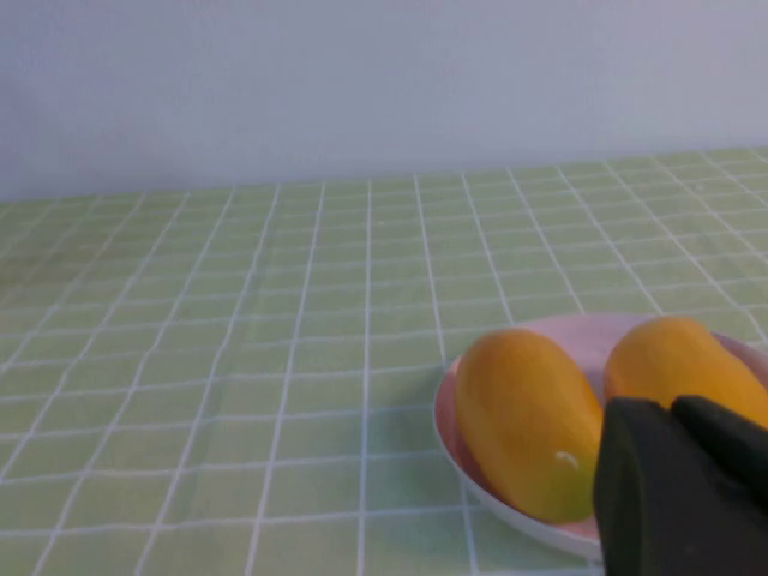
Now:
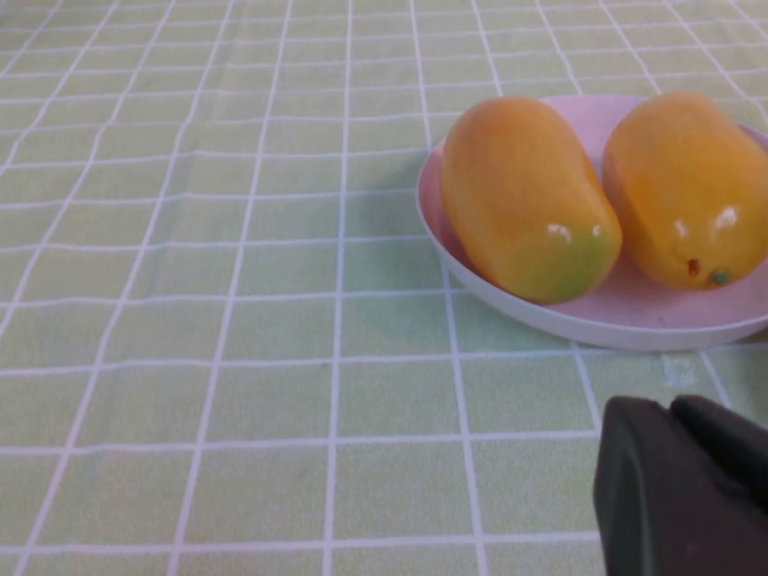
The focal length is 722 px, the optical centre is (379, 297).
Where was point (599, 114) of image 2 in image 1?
[598, 329]
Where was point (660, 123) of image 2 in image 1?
[650, 345]
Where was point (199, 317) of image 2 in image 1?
[229, 541]
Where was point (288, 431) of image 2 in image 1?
out of view
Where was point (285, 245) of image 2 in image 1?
[310, 464]
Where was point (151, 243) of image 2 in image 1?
[186, 466]
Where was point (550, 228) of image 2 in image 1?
[558, 455]
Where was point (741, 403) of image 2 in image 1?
out of view
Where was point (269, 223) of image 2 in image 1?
[296, 442]
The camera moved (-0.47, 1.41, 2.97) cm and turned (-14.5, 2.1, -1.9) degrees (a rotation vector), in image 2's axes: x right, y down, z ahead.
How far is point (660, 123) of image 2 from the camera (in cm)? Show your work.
Match in image 1: (650, 345)
Lens distortion: small
With the camera's turn undone = (650, 345) rotated by (14.5, -2.1, 1.9) degrees = (625, 170)
Shift in y = 170 - 123 = 47 px
Pixels from centre = 170 - 297 = -127 px
Depth = (focal length * move down - pixels from centre * move ahead) / shift = (722 * 1.41 - (-127) * 2.97) / 47 = (1018.02 - (-377.19)) / 47 = 1395.21 / 47 = 29.7 cm
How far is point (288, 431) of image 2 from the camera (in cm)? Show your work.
Match in image 1: out of view, so can't triangulate
Estimated depth ≈ 26.7 cm
